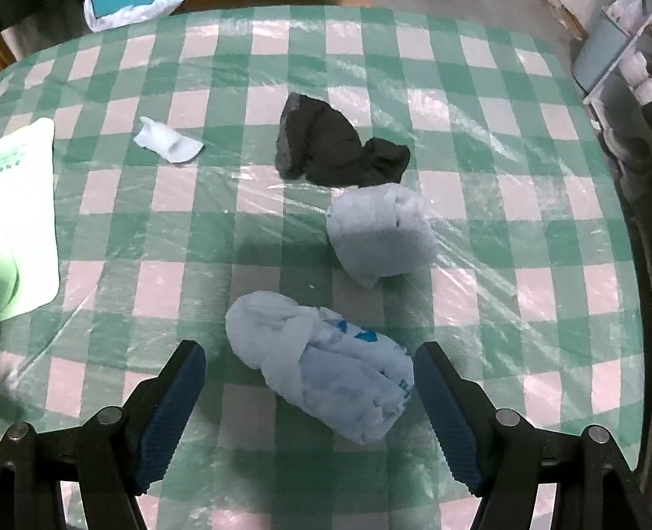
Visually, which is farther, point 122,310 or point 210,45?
point 210,45

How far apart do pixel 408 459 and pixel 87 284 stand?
222 millimetres

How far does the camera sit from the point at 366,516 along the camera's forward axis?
14.7 centimetres

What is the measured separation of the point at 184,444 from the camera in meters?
0.16

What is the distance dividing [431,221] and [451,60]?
151 mm

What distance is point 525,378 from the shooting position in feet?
0.60

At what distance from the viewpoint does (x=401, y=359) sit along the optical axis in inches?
5.85

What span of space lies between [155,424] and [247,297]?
9.8cm

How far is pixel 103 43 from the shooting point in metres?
0.23

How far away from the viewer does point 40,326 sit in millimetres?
172

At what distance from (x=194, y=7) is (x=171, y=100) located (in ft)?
0.89

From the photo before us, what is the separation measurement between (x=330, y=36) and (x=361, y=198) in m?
0.17

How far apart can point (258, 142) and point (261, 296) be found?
0.12 metres

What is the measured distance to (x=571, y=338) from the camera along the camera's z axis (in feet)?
0.61

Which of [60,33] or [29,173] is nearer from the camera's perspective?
[29,173]

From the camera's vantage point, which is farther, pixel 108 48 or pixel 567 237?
pixel 108 48

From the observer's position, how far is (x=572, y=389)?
178mm

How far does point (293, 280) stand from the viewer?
0.655ft

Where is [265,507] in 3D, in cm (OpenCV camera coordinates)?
(-3.0, 12.5, 14.4)

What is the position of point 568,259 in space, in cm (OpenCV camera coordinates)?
(17.2, -0.3, 20.1)

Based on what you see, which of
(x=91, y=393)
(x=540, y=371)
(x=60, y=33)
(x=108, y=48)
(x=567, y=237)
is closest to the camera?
(x=91, y=393)

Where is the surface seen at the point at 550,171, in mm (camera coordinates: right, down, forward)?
(174, -71, 218)

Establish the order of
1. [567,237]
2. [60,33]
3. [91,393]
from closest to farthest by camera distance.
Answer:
[91,393]
[567,237]
[60,33]
